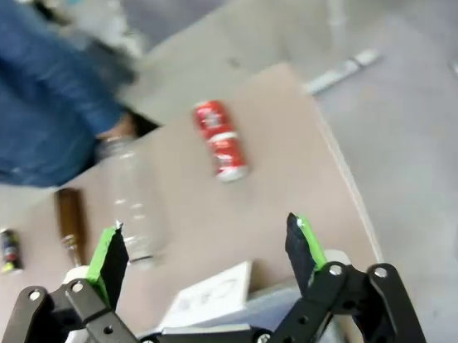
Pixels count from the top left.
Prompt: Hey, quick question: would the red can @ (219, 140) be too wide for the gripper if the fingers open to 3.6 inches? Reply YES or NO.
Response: NO

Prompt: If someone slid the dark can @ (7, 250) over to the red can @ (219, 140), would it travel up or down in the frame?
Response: up

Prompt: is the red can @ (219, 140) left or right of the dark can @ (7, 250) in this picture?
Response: right

